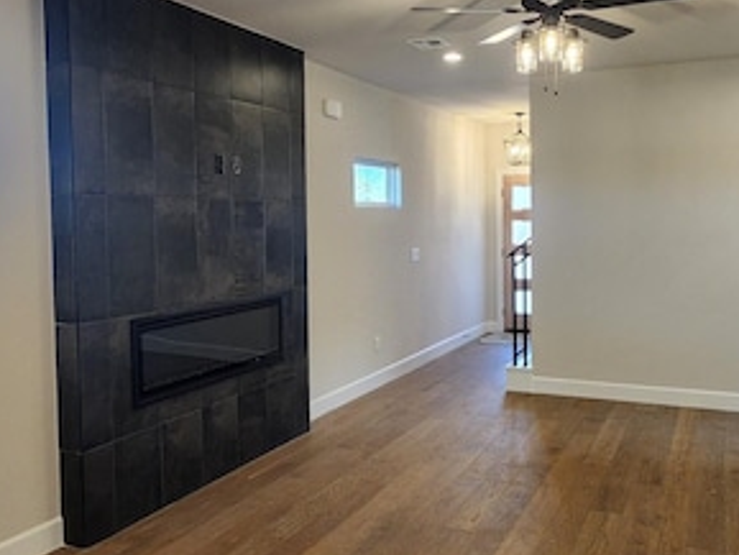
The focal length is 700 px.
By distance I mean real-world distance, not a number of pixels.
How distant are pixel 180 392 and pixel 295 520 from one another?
901mm

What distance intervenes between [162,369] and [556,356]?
311 cm

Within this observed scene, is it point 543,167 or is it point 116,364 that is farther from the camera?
point 543,167

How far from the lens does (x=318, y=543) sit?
10.5 ft

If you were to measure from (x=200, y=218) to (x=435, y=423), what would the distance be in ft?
7.02

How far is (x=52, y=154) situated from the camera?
10.6 ft

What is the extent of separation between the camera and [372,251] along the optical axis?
5807 mm

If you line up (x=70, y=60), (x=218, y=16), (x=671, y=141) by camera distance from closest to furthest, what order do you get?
(x=70, y=60)
(x=218, y=16)
(x=671, y=141)

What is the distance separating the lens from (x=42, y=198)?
3.21m

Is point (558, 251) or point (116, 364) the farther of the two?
point (558, 251)

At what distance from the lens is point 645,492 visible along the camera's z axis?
352cm

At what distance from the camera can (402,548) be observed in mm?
3108

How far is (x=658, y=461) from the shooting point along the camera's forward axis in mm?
3936

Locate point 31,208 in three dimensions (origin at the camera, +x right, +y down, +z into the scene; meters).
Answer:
(-1.41, -0.30, 3.18)

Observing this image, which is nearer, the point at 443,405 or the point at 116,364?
the point at 116,364

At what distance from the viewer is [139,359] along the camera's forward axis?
3.52 meters

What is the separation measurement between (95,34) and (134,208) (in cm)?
79

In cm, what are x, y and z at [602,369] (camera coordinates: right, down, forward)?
(185, 72, 531)

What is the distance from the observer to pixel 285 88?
177 inches

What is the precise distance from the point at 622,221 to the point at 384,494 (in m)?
2.81

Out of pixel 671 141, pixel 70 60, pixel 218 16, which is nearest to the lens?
pixel 70 60

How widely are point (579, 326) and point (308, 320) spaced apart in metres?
2.12

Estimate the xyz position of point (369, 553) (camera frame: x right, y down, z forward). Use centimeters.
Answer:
(2, 119, 308)
